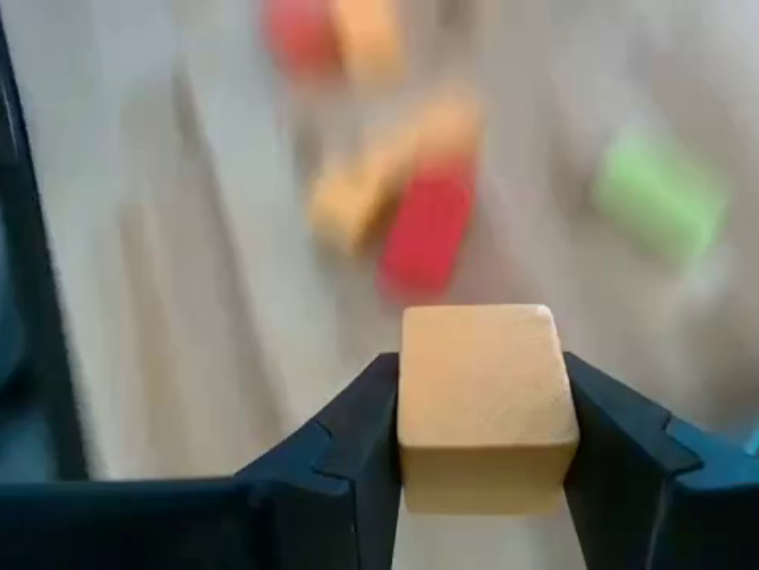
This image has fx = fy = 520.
(1) Were the photo printed and hung upside down on a wall, which of the orange-tan cube at (489, 426) or the green block at (657, 192) would be seen nearer the ceiling?
[a] the orange-tan cube [b] the green block
Solution: [a] the orange-tan cube
(2) Pulled directly away from the camera, would the red block at (432, 216) lead the way ahead of the orange-tan cube at (489, 426)?
[a] yes [b] no
Solution: [a] yes
(3) If a detector's box for the green block at (657, 192) landed squarely on the red block at (432, 216), is the box displaced to the left or right of where it belongs?
[a] right [b] left
Solution: [b] left
(4) If a tool sweeps the orange-tan cube at (489, 426) leftward in the camera image, does the orange-tan cube at (489, 426) get closer to the green block at (657, 192)?
[a] no [b] yes
Solution: [a] no
(5) If pixel rows were numbered from the bottom of the photo upward, which of the orange-tan cube at (489, 426) or the green block at (657, 192) would sit on a higher-numbered row?
[a] the green block [b] the orange-tan cube
Solution: [a] the green block
